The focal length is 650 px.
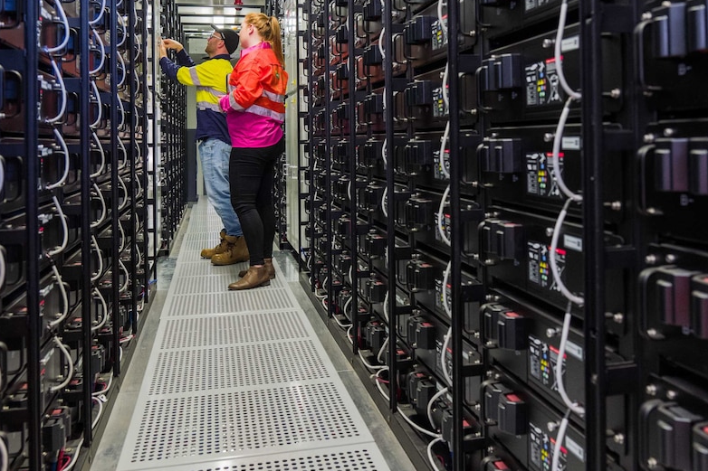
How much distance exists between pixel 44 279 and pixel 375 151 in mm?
1547

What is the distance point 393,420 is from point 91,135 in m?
1.82

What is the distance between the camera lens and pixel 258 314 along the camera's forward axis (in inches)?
181

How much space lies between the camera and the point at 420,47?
2.55 m

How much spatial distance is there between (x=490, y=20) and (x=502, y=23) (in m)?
0.07

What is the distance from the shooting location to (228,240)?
6396 millimetres

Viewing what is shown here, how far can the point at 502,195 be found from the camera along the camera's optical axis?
6.19ft

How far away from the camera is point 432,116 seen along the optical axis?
2.48m

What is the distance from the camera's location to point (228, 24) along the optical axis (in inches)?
438

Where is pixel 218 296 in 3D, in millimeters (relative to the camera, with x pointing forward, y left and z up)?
(5108, 1054, -472)

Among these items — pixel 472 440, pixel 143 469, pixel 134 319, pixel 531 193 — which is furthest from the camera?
pixel 134 319

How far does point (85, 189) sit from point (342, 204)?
196 cm

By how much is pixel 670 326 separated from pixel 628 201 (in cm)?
26

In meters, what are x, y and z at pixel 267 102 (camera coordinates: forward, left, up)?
(4.87, 0.64, 0.99)

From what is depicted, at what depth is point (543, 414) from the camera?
171cm

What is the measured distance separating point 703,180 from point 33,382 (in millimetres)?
1695

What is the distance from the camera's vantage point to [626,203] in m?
1.30

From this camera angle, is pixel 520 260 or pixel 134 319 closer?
pixel 520 260

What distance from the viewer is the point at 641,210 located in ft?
4.11

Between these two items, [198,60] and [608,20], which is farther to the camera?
[198,60]

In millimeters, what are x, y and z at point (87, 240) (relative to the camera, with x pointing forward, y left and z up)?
(2468, 1003, -20)

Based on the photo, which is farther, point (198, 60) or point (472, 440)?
point (198, 60)

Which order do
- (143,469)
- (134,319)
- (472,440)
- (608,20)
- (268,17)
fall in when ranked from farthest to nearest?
1. (268,17)
2. (134,319)
3. (143,469)
4. (472,440)
5. (608,20)
